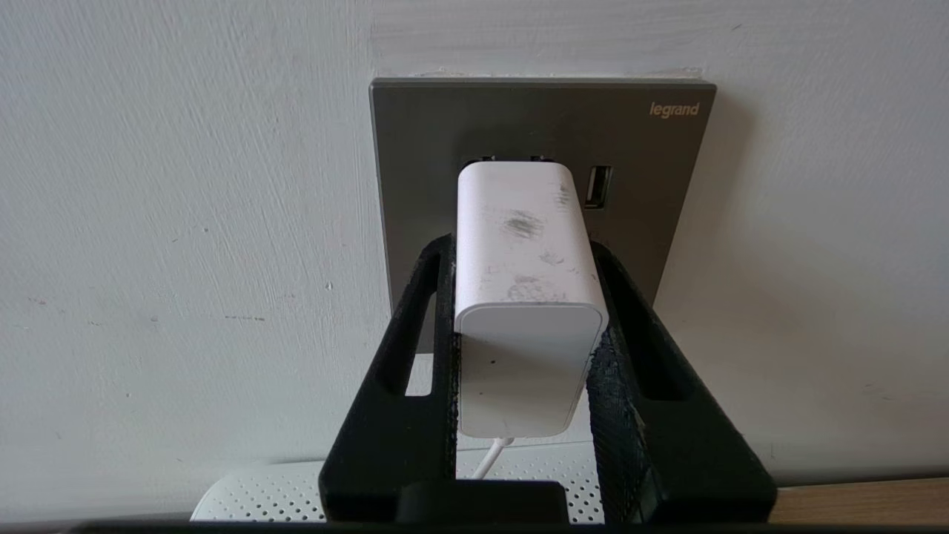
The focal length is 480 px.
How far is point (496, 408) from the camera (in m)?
0.116
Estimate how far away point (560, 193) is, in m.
0.119
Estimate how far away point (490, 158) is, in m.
0.129
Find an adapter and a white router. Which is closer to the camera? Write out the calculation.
Adapter: pixel (528, 311), depth: about 9.4 cm
White router: pixel (267, 492), depth: about 19.7 cm
Compare the depths: 9.4 < 19.7
Closer to the camera: adapter
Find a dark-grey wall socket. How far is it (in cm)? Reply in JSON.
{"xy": [431, 147], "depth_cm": 12.5}
